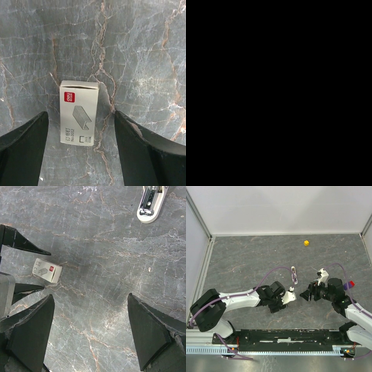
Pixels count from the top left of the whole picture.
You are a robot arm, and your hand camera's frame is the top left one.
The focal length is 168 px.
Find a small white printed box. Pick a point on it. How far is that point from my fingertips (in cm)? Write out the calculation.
Where the fingertips would meet: pixel (80, 114), depth ≈ 14.9 cm
Small white printed box: pixel (78, 112), depth ≈ 13.5 cm
Ahead = object depth - fingertip depth = 13.5 - 14.9 = -1.4 cm
Right of the fingertips ≈ -0.1 cm
Down from the fingertips ≈ -0.3 cm
Straight-line distance = √(ahead² + right² + down²) = √((-1.4)² + (-0.1)² + (-0.3)²) = 1.4 cm
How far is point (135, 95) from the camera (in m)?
0.142
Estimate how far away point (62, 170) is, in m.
0.187
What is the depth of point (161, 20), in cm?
11.7
